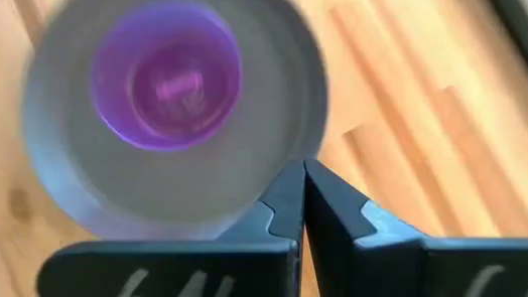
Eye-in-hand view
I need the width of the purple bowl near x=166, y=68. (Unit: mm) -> Somewhere near 134 mm.
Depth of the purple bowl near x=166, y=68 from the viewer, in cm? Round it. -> The depth is 31 cm.
